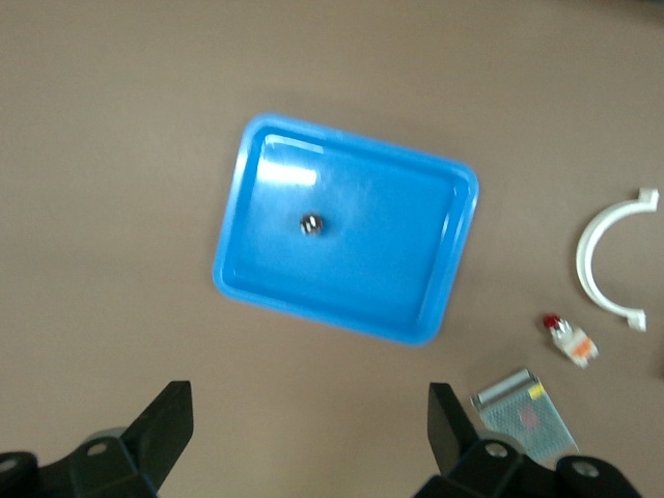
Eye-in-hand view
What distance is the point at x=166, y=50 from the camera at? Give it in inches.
22in
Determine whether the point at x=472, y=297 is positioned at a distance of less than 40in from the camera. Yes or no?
yes
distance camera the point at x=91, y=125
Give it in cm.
58cm
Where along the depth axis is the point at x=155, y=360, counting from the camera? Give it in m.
0.62m
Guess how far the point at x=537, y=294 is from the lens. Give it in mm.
595mm
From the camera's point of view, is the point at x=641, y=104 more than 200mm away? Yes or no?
yes
